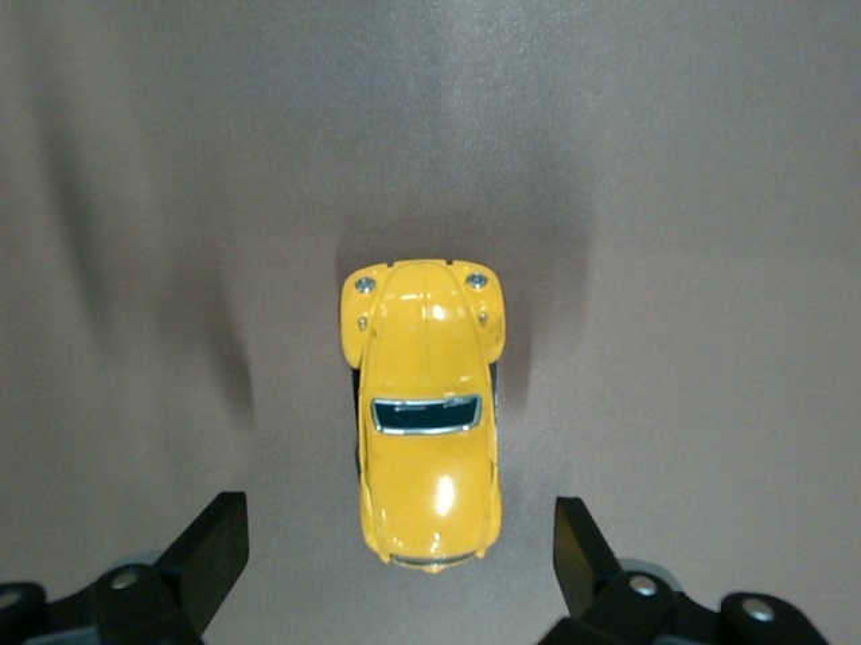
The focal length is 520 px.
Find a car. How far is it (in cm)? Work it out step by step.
Position in the image: (427, 427)
Edge pixels: (423, 260), (423, 570)
Size in the image = 570 - 260 = 310 px
Physical size ~ 9.0 cm
Distance from the camera = focal length * physical size / size in the image = 520 * 9.0 / 310 = 15.1 cm
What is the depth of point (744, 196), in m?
0.165
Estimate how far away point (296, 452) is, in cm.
18.4
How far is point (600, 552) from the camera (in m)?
0.119
